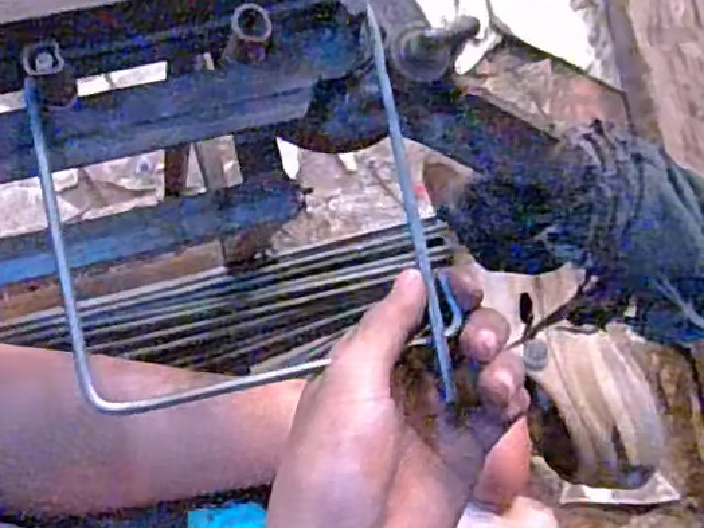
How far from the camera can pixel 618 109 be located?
125.2cm

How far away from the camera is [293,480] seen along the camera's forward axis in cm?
27.3

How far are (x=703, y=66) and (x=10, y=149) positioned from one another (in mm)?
1143

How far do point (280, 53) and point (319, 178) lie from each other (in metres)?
0.803

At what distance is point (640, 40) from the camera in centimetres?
120.2

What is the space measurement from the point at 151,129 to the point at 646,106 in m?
1.030

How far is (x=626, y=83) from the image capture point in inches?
48.37

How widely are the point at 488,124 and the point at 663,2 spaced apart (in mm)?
996

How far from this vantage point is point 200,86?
332 mm

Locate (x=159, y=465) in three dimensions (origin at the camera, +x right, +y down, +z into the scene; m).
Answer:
(-0.134, 0.138, 0.529)

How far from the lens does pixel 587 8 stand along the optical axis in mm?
1269

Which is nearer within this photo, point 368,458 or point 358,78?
point 368,458

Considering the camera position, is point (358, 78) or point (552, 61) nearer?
point (358, 78)

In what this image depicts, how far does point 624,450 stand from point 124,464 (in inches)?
13.08

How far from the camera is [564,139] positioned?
0.353 meters

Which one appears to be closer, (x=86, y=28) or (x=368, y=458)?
(x=368, y=458)

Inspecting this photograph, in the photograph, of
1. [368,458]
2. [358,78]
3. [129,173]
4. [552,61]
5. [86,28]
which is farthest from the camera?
[552,61]

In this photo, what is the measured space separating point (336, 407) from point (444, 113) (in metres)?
0.148

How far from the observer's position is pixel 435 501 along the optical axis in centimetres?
29.9

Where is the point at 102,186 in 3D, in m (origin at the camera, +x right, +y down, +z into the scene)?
(-0.352, -0.110, 1.069)

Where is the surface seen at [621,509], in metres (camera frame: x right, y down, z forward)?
(0.387, 0.361, 1.224)

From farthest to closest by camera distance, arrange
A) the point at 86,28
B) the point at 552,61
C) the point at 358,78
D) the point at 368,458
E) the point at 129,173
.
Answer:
the point at 552,61 → the point at 129,173 → the point at 358,78 → the point at 86,28 → the point at 368,458

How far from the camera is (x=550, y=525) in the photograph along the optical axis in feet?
1.836
